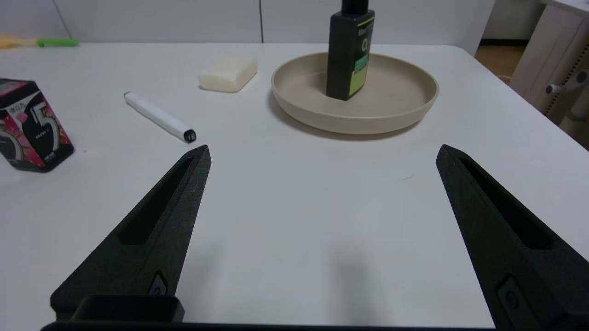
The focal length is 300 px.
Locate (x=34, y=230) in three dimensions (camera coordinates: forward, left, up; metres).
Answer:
(0.242, 0.214, -0.050)

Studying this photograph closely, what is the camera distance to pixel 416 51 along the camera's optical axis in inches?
23.29

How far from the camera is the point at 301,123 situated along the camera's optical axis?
375mm

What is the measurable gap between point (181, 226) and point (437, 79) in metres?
0.501

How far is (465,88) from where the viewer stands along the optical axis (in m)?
0.460

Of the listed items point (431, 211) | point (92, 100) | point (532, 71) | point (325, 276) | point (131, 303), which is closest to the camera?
point (131, 303)

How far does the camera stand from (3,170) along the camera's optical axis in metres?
0.299

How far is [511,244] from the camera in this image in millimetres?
79

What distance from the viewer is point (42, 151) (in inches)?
11.17

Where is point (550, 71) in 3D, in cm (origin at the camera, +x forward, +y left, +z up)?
(113.4, -96.7, 37.6)

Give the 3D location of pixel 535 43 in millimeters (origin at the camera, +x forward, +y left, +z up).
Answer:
(1218, -980, 515)

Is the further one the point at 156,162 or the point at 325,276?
the point at 156,162

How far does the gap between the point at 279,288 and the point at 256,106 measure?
0.883ft

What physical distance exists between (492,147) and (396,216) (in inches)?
6.73

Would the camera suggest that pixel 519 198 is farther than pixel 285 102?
No

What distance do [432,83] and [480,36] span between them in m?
0.327

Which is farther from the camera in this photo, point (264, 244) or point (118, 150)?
point (118, 150)

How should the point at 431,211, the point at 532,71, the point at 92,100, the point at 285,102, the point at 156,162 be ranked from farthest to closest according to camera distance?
1. the point at 532,71
2. the point at 92,100
3. the point at 285,102
4. the point at 156,162
5. the point at 431,211

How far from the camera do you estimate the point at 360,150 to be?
33.2cm

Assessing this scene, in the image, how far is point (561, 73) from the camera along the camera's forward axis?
3.536ft

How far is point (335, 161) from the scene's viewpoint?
1.035 ft

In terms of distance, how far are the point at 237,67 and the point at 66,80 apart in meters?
0.283

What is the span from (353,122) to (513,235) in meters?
0.248
